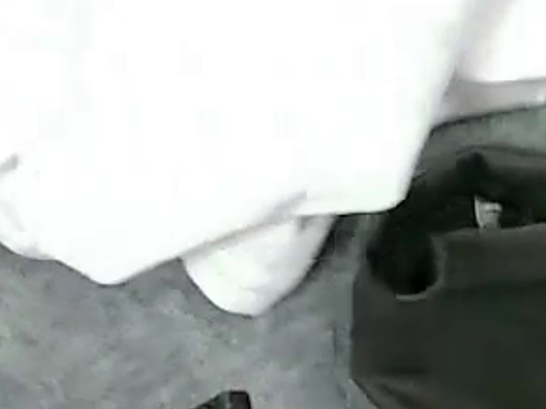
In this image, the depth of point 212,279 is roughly 20.9 cm.
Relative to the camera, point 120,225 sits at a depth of 19.0 cm.
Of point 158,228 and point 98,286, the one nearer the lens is point 158,228.
